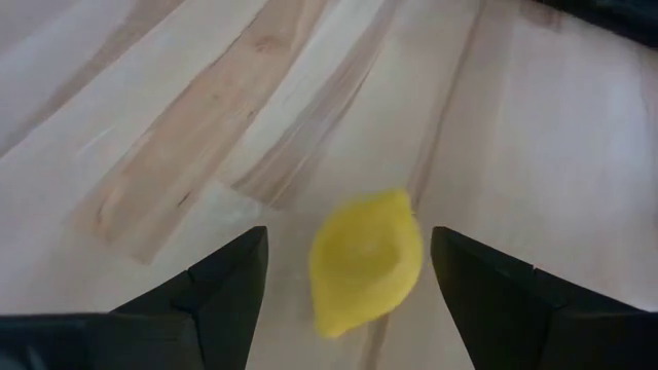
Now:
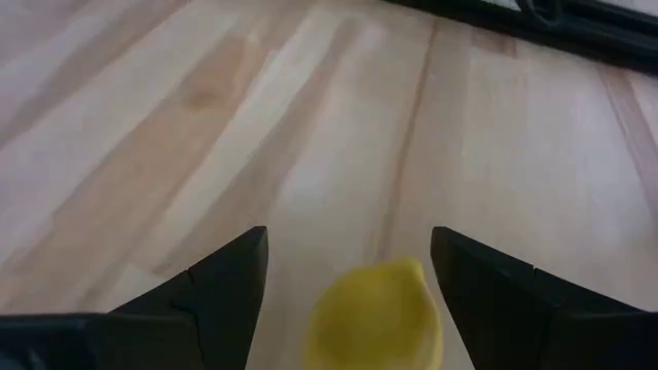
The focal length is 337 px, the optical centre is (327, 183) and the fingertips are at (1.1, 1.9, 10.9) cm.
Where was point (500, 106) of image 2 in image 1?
[537, 79]
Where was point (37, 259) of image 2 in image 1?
[130, 176]
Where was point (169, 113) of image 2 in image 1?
[240, 53]
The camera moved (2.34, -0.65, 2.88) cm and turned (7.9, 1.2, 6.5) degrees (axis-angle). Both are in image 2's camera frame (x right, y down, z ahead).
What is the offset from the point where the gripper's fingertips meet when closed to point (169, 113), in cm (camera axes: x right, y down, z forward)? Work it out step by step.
In image 1: (240, 53)
Lens distortion: small
With the camera's turn undone = (240, 53) rotated by (-7.9, -1.2, -6.5) degrees = (225, 114)
Shift in x = 225 - 169 = 56 px
Pixels from centre = 225 - 327 = -102 px
Depth = (focal length * move right - pixels from centre * move ahead) / shift = (337 * 2.34 - (-102) * 2.88) / 56 = (788.58 - (-293.76)) / 56 = 1082.34 / 56 = 19.3 cm
Right of the camera = (x - centre x) * depth / focal length = (169 - 327) * 19.3 / 337 = -9.0 cm
Down from the camera = (y - centre y) * depth / focal length = (113 - 183) * 19.3 / 337 = -4.0 cm
From the fingertips = (right, down, depth) - fingertips = (-9.0, -4.0, 19.3) - (1.1, 1.9, 10.9) = (-10.1, -5.9, 8.4) cm
Would closing now pinch that exact spot? no
